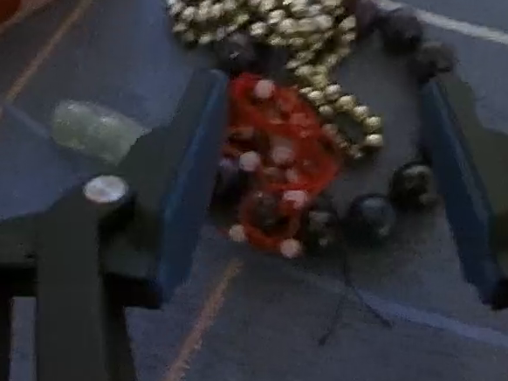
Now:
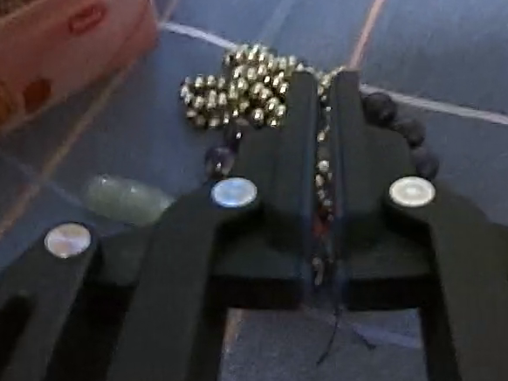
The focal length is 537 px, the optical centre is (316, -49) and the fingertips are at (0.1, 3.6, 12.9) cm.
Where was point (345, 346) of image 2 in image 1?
[354, 323]
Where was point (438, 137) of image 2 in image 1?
[472, 65]
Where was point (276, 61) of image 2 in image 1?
out of view
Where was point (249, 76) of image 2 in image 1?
out of view
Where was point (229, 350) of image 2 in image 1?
[212, 323]
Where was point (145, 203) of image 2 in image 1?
[118, 134]
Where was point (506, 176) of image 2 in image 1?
out of view
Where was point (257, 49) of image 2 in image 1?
out of view
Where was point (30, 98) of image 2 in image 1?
out of view
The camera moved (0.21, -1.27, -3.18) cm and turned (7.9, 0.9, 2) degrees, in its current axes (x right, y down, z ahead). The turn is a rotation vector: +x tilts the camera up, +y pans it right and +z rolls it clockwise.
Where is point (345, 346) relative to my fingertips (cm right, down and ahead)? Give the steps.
In image 1: (354, 323)
Lens distortion: too large to triangulate
Estimated depth: about 12.5 cm
Right of the camera: about 0.8 cm
Down from the camera: about 11.5 cm
From the fingertips = (right, down, depth) - fingertips = (0.8, 11.5, 12.5) - (0.1, 3.6, 12.9) = (0.7, 7.9, -0.4) cm
Between the fingers? no
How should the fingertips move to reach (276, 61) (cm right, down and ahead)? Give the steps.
In image 1: out of view, so can't triangulate
Estimated depth: about 20.6 cm
Right of the camera = (x - centre x) * depth / focal length = (276 - 316) * 20.6 / 537 = -1.5 cm
Down from the camera = (y - centre y) * depth / focal length = (61 - (-49)) * 20.6 / 537 = 4.2 cm
From the fingertips = (right, down, depth) - fingertips = (-1.5, 4.2, 20.6) - (0.1, 3.6, 12.9) = (-1.6, 0.6, 7.7) cm
Between the fingers? no
